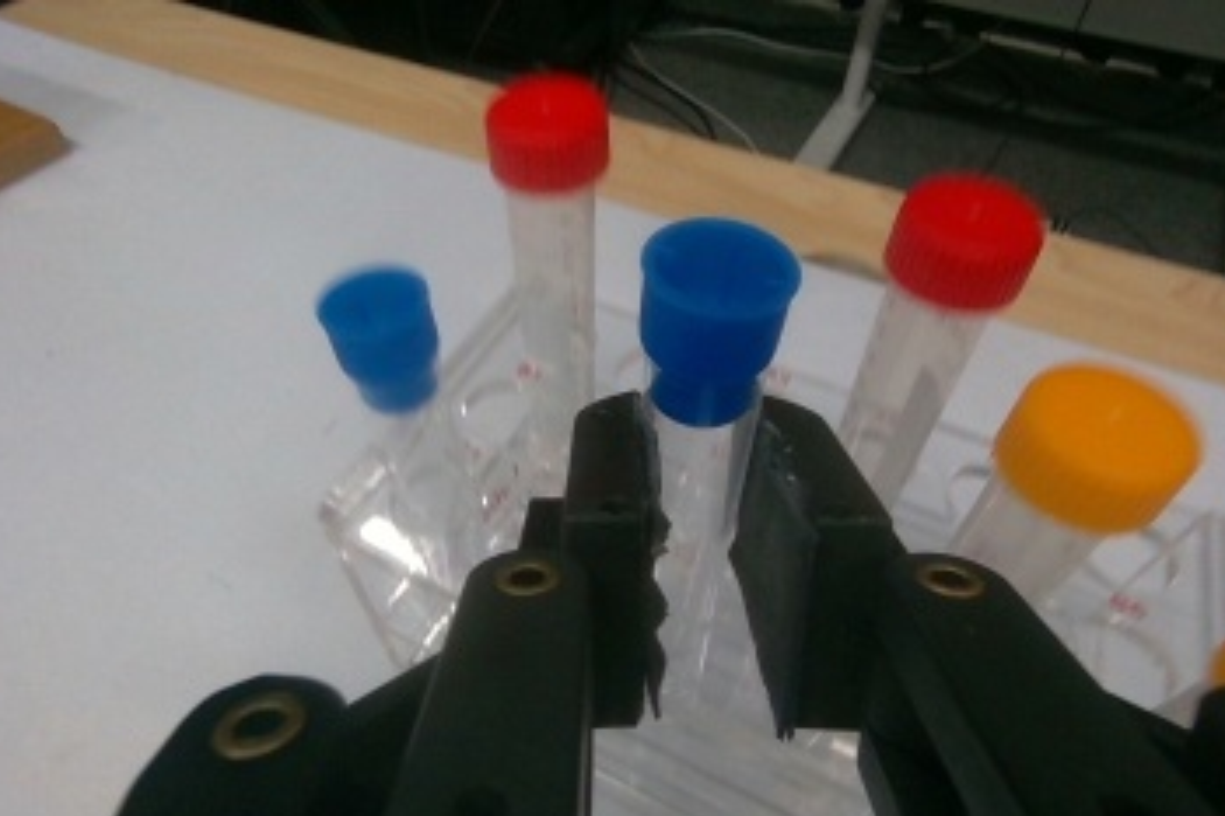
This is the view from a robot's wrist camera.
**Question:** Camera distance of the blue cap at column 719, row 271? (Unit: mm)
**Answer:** From the viewpoint of this photo, the blue cap at column 719, row 271 is 64 millimetres away.

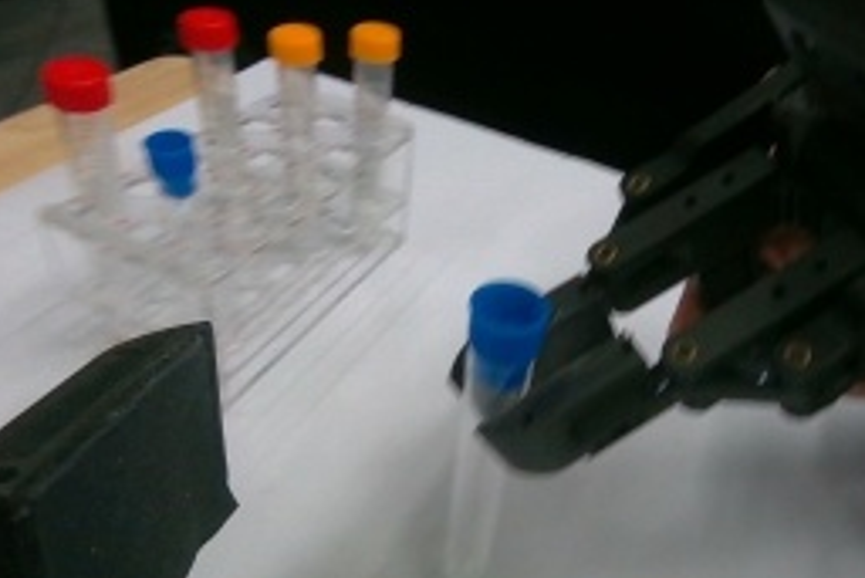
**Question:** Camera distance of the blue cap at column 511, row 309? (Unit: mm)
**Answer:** From the viewpoint of this photo, the blue cap at column 511, row 309 is 156 millimetres away.

